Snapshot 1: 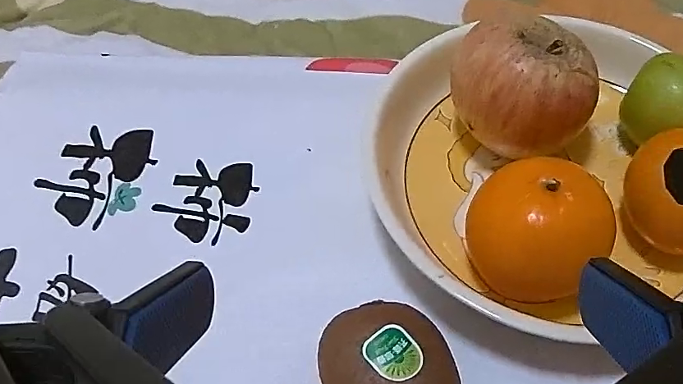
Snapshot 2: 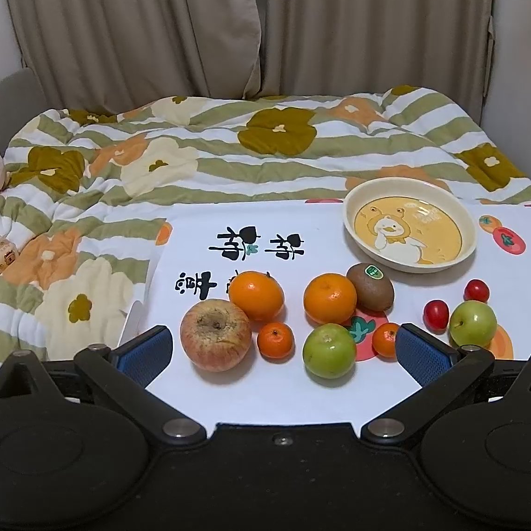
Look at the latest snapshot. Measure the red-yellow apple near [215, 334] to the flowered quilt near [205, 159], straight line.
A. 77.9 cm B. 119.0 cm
A
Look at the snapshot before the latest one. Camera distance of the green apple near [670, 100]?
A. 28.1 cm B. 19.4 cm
A
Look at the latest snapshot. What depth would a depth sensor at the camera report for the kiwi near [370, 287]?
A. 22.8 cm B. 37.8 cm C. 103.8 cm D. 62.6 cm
B
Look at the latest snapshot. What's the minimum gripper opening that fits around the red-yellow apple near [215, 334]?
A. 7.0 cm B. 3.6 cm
A
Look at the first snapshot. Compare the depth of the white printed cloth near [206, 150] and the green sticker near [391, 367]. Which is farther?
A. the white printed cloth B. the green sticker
A
